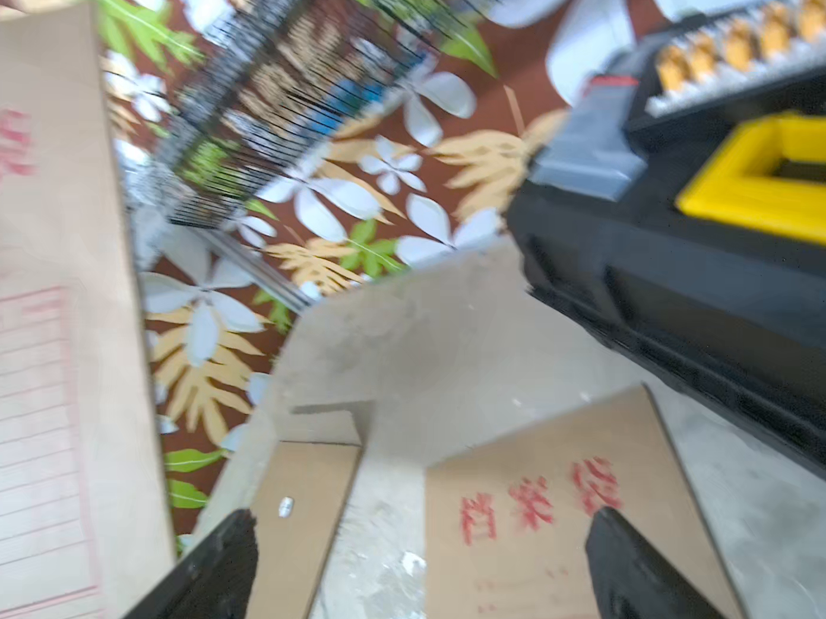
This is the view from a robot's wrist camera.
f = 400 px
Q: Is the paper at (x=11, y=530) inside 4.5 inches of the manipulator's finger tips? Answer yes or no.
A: no
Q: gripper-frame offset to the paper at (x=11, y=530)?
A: left: 6.5 inches, down: 2.4 inches, forward: 1.6 inches
